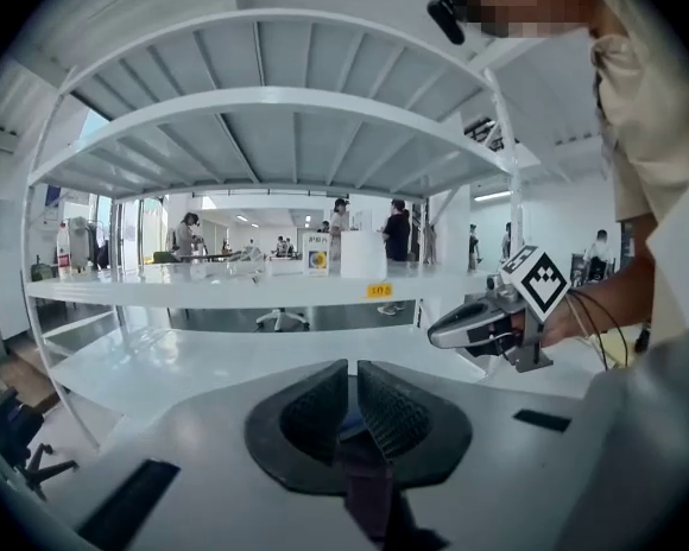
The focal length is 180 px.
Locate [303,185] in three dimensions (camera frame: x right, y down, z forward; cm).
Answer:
(-20.5, -44.9, 83.4)

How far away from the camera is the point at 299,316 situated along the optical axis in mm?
1874

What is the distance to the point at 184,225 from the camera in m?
2.419

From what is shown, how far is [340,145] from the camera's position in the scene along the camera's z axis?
50.6 cm

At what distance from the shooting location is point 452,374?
60.8 cm

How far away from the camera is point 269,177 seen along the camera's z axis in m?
0.751

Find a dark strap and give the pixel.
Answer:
(366, 483)

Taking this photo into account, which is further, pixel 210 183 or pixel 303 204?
pixel 303 204

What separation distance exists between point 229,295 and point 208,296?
45mm

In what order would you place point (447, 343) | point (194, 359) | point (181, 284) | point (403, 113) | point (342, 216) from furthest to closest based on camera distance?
point (342, 216)
point (194, 359)
point (403, 113)
point (181, 284)
point (447, 343)

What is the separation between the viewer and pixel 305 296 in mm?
345

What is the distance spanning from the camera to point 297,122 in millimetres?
377

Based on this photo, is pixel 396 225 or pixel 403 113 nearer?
pixel 403 113

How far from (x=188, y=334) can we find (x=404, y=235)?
2162 mm

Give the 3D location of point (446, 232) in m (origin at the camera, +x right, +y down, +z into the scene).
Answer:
(0.586, -0.252, 0.943)

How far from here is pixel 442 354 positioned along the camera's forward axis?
2.509 ft

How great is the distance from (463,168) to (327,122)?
1.686 feet

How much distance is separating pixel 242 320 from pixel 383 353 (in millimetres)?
1770
